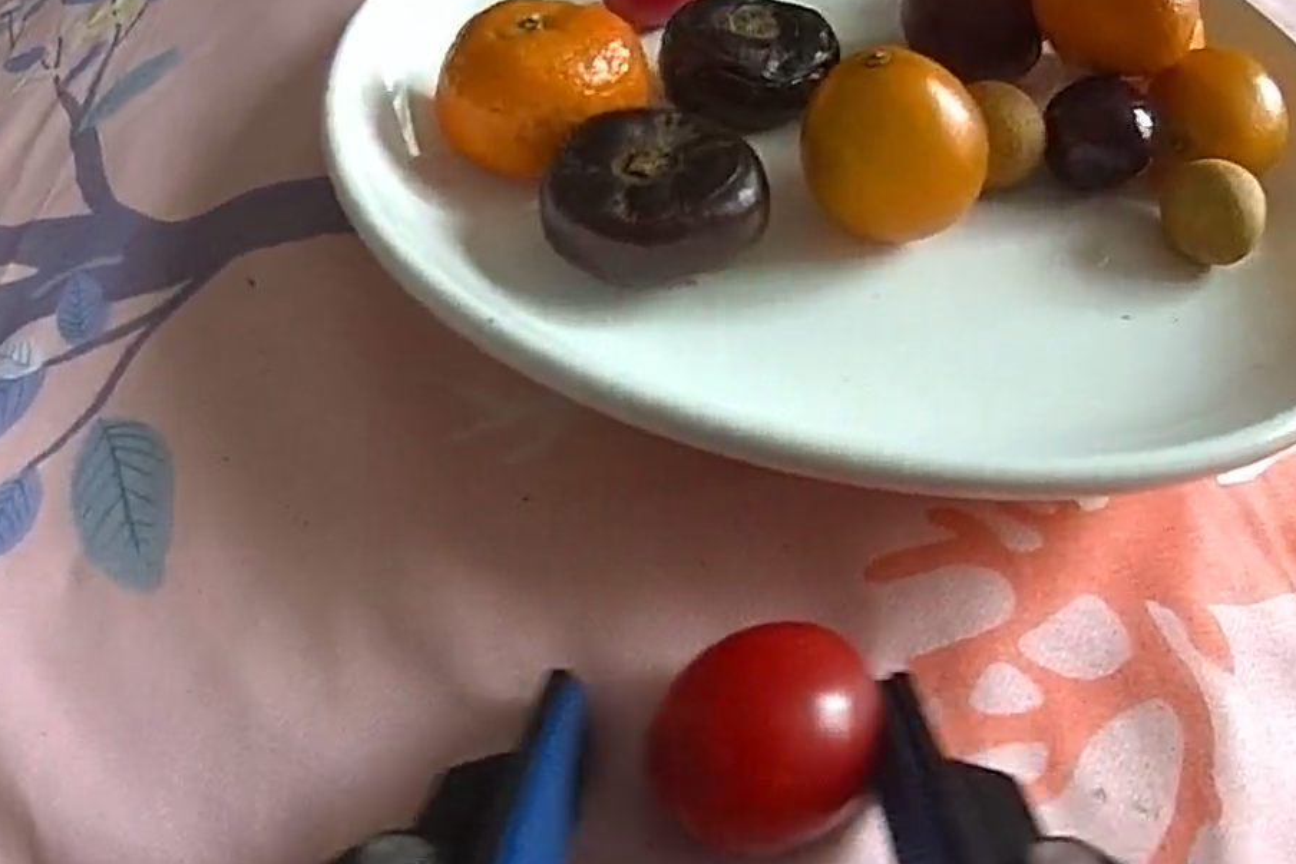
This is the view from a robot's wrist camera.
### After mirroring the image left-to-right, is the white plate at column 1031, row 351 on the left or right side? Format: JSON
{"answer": "left"}

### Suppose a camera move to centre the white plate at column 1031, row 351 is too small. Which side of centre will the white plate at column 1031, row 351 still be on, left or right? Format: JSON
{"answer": "right"}

